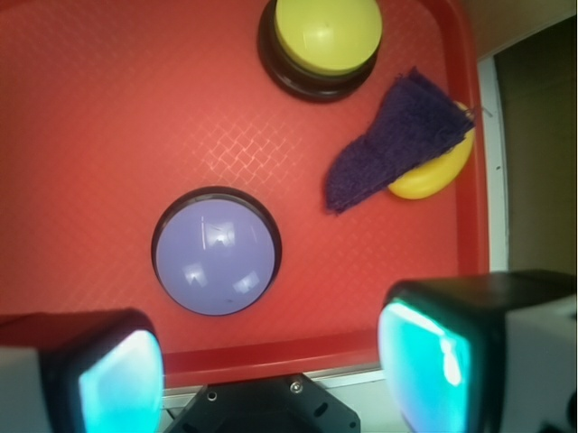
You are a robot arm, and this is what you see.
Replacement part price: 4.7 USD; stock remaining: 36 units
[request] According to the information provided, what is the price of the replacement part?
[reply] The replacement part is priced at 4.7 USD.
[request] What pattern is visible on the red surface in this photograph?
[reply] The red surface bears a fine crisscross, diamond-like texture.
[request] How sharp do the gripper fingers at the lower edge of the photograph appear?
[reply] The gripper fingers appear blurred and out of focus.
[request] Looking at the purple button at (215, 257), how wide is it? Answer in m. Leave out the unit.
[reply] 0.080
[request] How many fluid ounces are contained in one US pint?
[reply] 16 fluid ounces
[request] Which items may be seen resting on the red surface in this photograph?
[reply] A yellow-green button, a purple button, a dark purple cloth and a smooth yellow object are visible.
